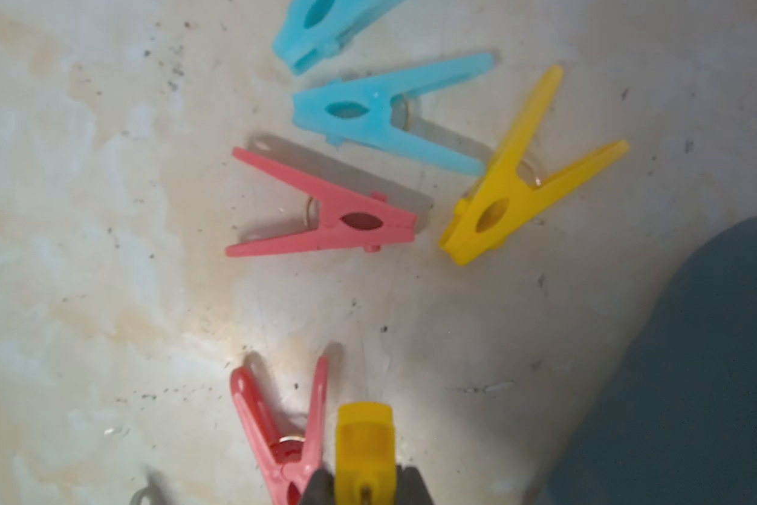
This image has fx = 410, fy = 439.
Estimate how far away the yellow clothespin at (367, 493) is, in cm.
7.5
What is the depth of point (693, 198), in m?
0.123
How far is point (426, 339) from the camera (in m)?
0.131
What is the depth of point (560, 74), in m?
0.119
